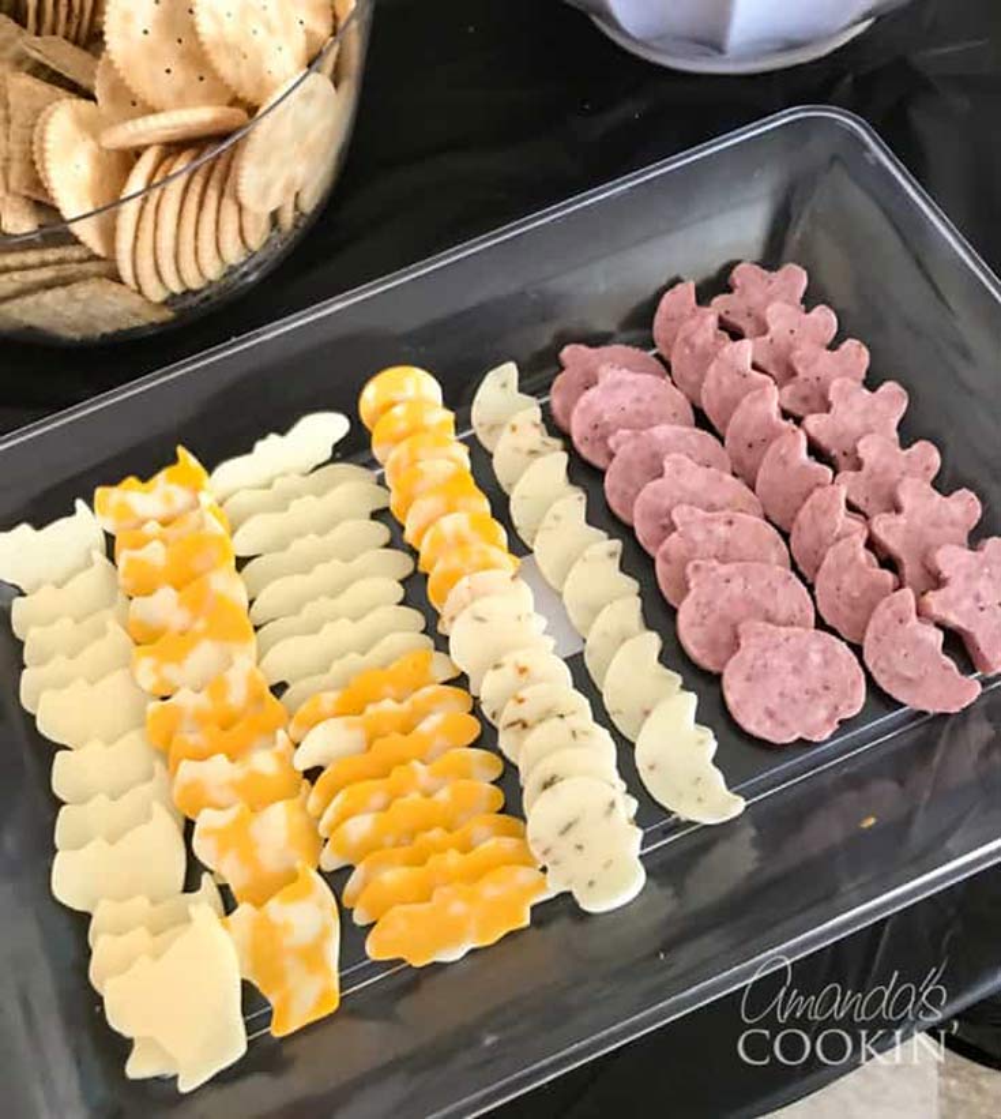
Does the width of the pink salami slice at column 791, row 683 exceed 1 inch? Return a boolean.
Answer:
True
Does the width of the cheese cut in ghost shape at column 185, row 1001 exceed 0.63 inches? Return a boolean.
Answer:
True
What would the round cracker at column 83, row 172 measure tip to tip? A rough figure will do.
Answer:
2 inches.
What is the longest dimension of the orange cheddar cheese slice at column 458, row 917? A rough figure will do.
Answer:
2 inches.
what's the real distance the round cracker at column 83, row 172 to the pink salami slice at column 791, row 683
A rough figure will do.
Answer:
11 inches.
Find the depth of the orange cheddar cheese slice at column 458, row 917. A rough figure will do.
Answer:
30 inches.
